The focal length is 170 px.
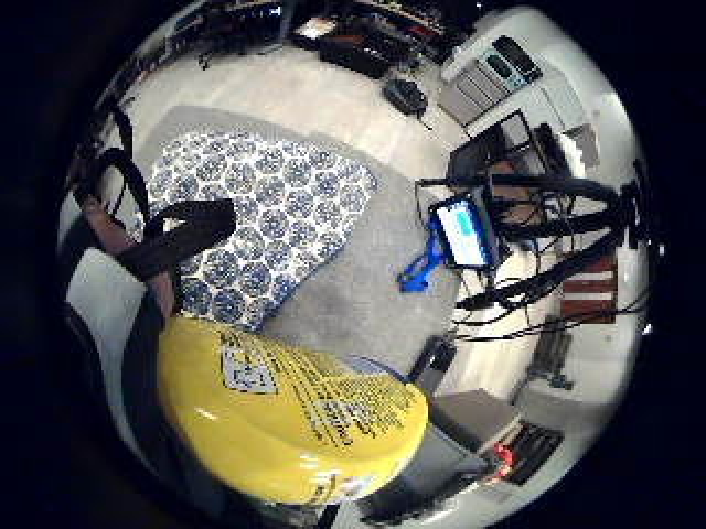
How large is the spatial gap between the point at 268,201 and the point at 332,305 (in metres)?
0.162

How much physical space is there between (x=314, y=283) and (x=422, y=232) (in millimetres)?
205

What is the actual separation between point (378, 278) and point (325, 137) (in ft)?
0.817

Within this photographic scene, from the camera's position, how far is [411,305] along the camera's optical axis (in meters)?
0.272

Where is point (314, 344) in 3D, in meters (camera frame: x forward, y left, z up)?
(0.215, 0.063, -0.129)

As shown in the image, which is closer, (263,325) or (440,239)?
(263,325)

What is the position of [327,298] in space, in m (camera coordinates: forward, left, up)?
(0.227, 0.043, -0.062)

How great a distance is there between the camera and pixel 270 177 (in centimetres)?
18.1

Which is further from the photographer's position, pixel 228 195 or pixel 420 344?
pixel 420 344

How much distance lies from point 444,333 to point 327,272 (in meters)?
0.263

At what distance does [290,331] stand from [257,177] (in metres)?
0.206

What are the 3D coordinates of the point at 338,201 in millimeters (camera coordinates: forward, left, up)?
(218, 27, 72)

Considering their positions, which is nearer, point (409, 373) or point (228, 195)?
point (228, 195)

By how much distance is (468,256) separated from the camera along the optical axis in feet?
0.842

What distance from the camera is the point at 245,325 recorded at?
0.515 ft

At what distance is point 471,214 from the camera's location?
0.216 m

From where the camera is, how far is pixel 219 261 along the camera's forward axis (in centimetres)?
13.9

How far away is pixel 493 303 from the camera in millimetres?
247

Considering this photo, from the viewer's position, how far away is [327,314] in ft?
0.740

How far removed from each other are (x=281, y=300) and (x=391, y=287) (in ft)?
0.541

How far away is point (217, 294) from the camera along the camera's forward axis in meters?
0.131
